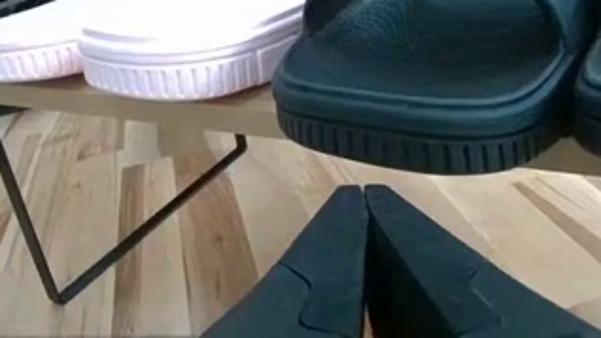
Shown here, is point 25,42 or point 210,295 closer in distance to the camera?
point 25,42

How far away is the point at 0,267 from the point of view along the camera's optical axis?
44.6 cm

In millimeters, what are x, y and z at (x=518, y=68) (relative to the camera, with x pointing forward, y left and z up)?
(140, -50, 23)

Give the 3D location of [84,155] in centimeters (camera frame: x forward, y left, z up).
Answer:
(59.0, 20.5, 1.3)

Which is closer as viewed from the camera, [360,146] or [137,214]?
[360,146]

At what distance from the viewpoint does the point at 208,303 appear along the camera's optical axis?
14.75 inches

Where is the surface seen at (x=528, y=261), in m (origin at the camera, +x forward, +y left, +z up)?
(0.358, -0.131, -0.052)

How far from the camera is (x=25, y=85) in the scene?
279 mm

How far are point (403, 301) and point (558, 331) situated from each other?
0.023 m

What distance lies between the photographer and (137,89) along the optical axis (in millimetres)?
227

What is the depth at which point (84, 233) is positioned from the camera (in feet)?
1.536

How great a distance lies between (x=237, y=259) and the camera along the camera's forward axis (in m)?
0.407

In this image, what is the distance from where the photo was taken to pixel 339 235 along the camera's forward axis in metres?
0.084

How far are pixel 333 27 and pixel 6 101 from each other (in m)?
0.182

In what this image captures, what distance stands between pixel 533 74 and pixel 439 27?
1.36 inches

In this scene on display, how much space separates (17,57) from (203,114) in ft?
0.325

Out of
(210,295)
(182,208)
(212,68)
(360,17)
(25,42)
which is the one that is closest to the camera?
(360,17)

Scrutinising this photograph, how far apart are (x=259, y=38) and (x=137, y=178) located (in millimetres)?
331

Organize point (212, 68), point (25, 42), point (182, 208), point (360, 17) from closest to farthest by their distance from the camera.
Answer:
point (360, 17), point (212, 68), point (25, 42), point (182, 208)

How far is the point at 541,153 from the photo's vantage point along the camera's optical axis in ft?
0.462

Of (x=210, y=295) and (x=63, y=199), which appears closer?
(x=210, y=295)

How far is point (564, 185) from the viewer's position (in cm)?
41.7
